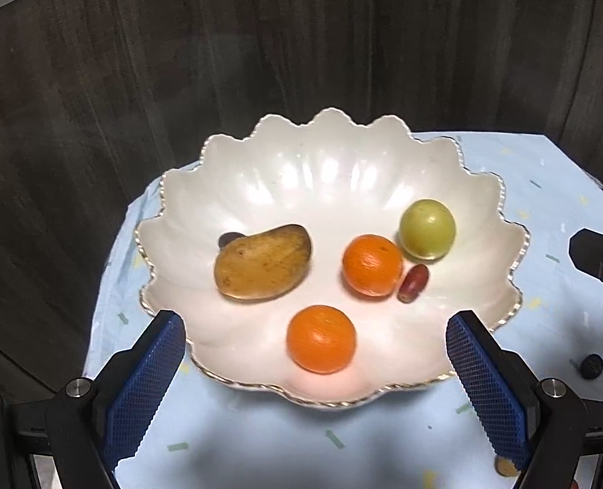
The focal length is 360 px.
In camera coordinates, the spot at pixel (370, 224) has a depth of 0.33 m.
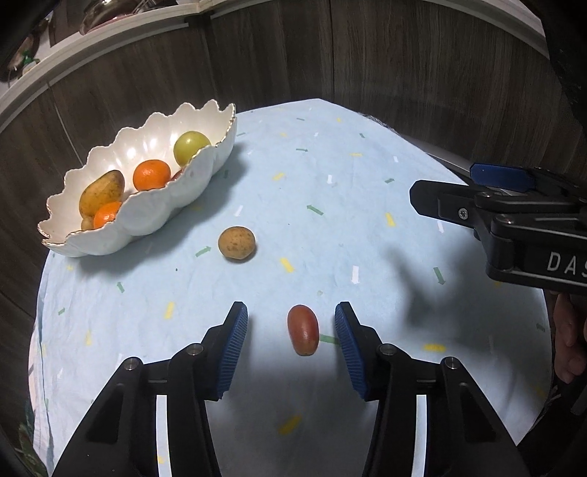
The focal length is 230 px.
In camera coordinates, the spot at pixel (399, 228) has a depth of 0.17 m.
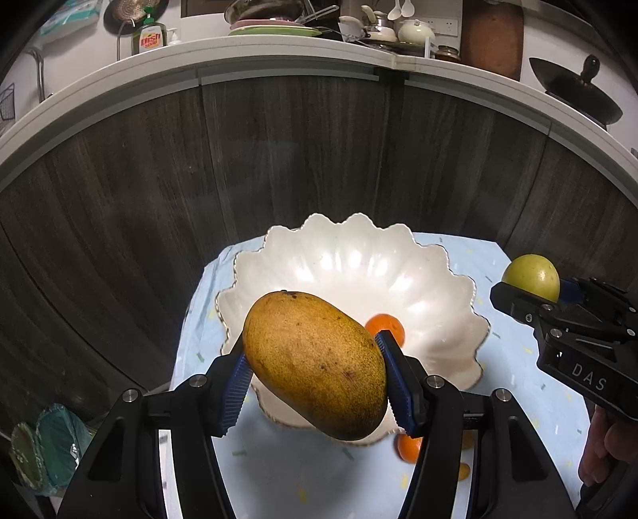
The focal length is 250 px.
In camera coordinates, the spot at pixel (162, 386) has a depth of 0.55 m.
